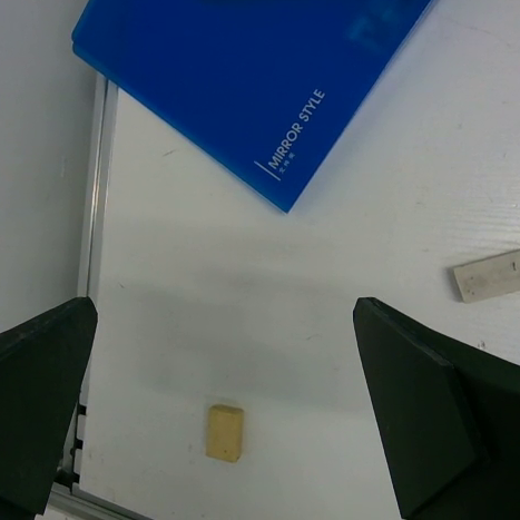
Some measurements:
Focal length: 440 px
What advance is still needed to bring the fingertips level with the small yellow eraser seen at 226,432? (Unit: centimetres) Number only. 0.9
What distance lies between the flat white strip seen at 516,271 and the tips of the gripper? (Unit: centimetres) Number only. 16.5
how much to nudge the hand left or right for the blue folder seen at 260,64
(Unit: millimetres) right: 18
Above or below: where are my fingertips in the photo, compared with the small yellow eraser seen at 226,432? above
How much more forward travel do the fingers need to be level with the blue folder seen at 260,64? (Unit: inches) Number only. 7.3
